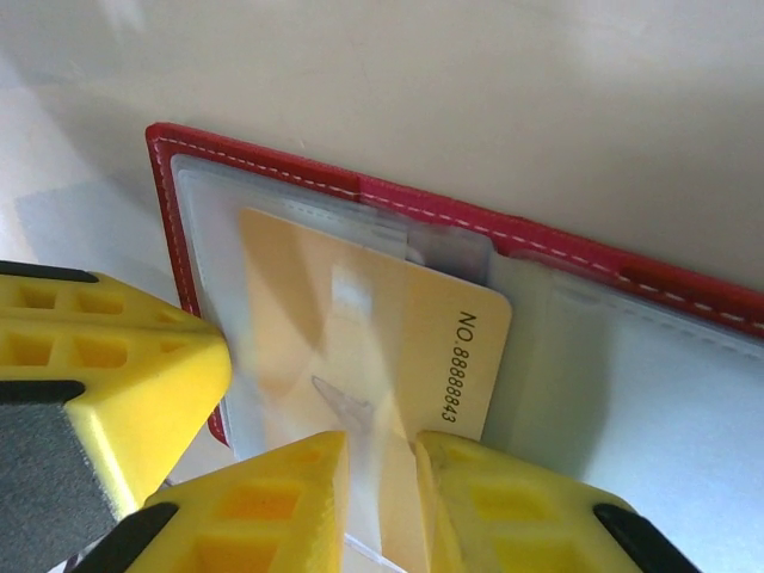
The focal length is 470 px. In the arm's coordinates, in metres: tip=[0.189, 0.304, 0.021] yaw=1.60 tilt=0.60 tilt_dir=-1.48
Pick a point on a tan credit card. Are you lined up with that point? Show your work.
Tan credit card: at (377, 346)
Where the gripper would land if it went straight down: (398, 439)
Offset right in the picture ≈ -0.005 m
Offset up in the picture ≈ 0.022 m
Picture right, in the arm's axes = (cos(yaw), sin(yaw)) = (cos(1.60), sin(1.60)) = (-0.029, 1.000)
Picture up, in the arm's axes = (-sin(yaw), cos(yaw)) = (-1.000, -0.029)
Move = offset right * picture right + offset up * picture up = -0.005 * (-0.029, 1.000) + 0.022 * (-1.000, -0.029) = (-0.022, -0.006) m
New position = tip + move = (0.189, 0.304) + (-0.022, -0.006) = (0.167, 0.298) m
Length of the move = sqrt((-0.022)^2 + (-0.006)^2) = 0.023 m
Lined up (within 0.02 m)? 0.023 >= 0.02, so no
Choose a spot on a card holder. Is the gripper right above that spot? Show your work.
Card holder: at (629, 390)
Where the gripper would land if it went straight down: (398, 439)
Offset right in the picture ≈ 0.037 m
Offset up in the picture ≈ 0.030 m
Picture right, in the arm's axes = (cos(yaw), sin(yaw)) = (cos(1.60), sin(1.60)) = (-0.029, 1.000)
Picture up, in the arm's axes = (-sin(yaw), cos(yaw)) = (-1.000, -0.029)
Move = offset right * picture right + offset up * picture up = 0.037 * (-0.029, 1.000) + 0.030 * (-1.000, -0.029) = (-0.031, 0.036) m
New position = tip + move = (0.189, 0.304) + (-0.031, 0.036) = (0.158, 0.340) m
Length of the move = sqrt((-0.031)^2 + 0.036^2) = 0.048 m
Lined up (within 0.02 m)? 0.048 >= 0.02, so no
